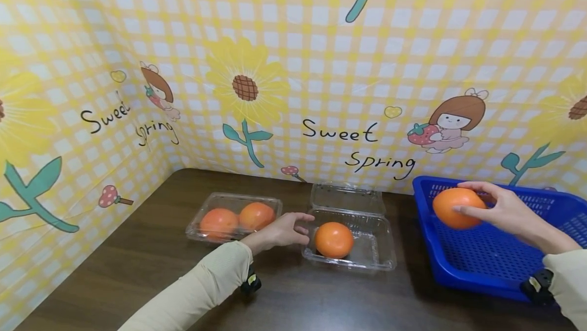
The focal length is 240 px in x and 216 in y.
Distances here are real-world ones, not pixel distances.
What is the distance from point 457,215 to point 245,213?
38.9 cm

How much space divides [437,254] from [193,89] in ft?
1.915

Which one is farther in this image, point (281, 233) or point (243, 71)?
point (243, 71)

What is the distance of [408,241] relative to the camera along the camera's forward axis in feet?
1.758

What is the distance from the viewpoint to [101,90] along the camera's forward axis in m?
0.486

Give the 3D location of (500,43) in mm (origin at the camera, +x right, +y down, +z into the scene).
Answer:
(313, -204, 353)

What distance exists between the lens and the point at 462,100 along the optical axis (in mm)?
421

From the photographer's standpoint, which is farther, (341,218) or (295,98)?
(341,218)

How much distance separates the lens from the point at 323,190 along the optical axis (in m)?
0.648

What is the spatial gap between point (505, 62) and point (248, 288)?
0.569m

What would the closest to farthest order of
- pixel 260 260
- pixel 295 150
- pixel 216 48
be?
pixel 216 48
pixel 260 260
pixel 295 150

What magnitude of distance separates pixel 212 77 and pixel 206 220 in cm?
32.5

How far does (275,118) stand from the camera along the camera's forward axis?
0.513 meters

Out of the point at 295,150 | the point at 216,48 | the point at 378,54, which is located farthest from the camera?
the point at 295,150

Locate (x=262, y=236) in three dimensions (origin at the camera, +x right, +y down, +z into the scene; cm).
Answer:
(-5.1, 12.8, 39.4)

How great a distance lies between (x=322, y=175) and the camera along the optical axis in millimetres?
641

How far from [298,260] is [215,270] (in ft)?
0.666

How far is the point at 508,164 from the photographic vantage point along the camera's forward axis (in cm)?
50.9

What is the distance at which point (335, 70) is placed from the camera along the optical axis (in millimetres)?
411

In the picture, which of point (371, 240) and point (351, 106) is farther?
point (371, 240)

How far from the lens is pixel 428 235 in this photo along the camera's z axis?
0.417 m

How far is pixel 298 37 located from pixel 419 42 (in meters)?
0.188

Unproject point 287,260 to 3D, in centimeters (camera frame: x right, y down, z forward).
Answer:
(-1.2, 21.4, 49.0)
